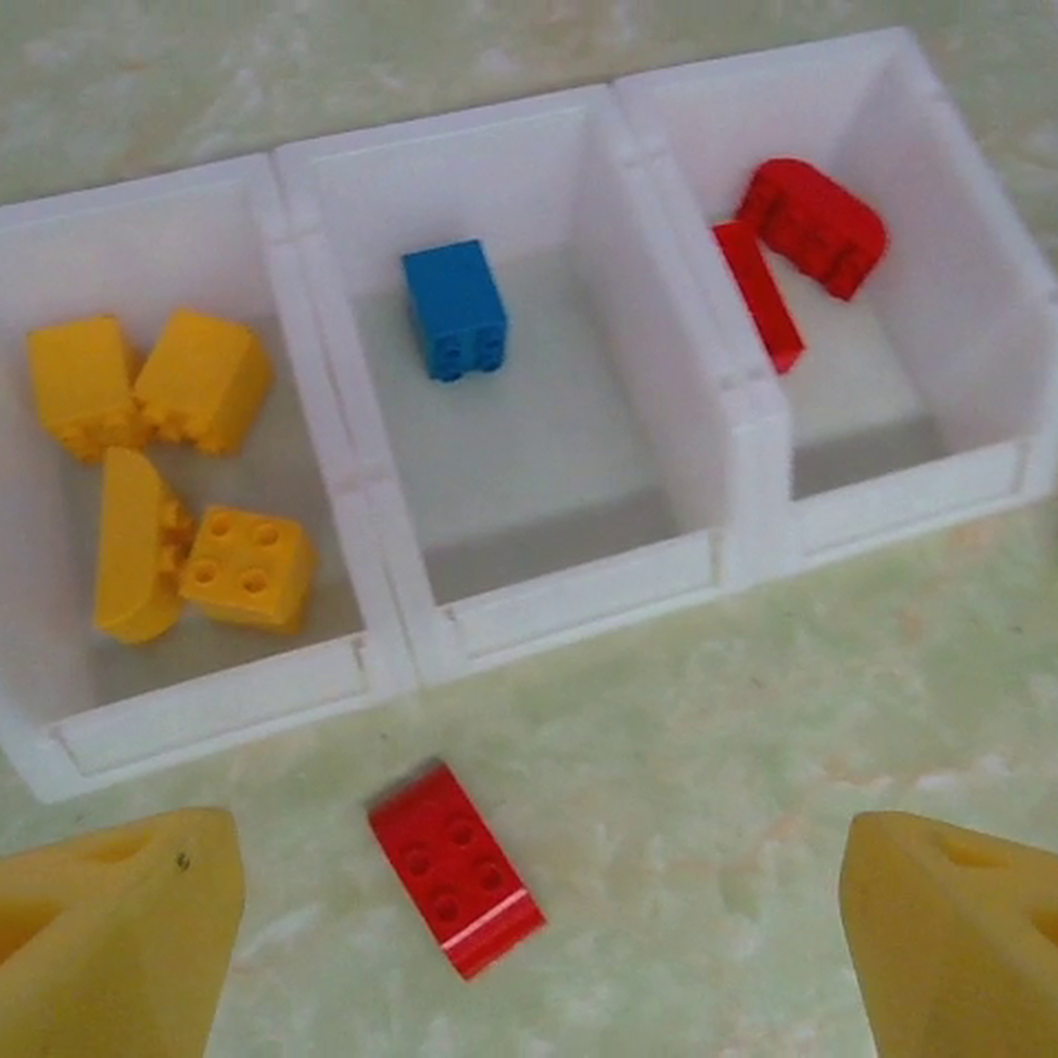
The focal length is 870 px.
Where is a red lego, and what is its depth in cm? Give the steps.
Position in the image: (459, 880)
Endpoints: (401, 789), (505, 951)
Apparent size = √((505 − 401)² + (951 − 789)²) = 193 px
True size ≈ 6.1 cm
Depth = focal length × true size ÷ apparent size = 870 × 6.1 ÷ 193 = 27.5 cm
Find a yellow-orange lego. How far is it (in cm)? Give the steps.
Position in the image: (206, 380)
Endpoints: (149, 357), (259, 408)
Apparent size = √((259 − 149)² + (408 − 357)²) = 121 px
True size ≈ 4.2 cm
Depth = focal length × true size ÷ apparent size = 870 × 4.2 ÷ 121 = 30.2 cm
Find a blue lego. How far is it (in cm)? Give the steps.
Position in the image: (459, 314)
Endpoints: (443, 245), (472, 368)
Apparent size = √((472 − 443)² + (368 − 245)²) = 126 px
True size ≈ 4.7 cm
Depth = focal length × true size ÷ apparent size = 870 × 4.7 ÷ 126 = 32.5 cm
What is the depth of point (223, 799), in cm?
29.5
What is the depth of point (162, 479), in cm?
30.2
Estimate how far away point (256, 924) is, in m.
0.283
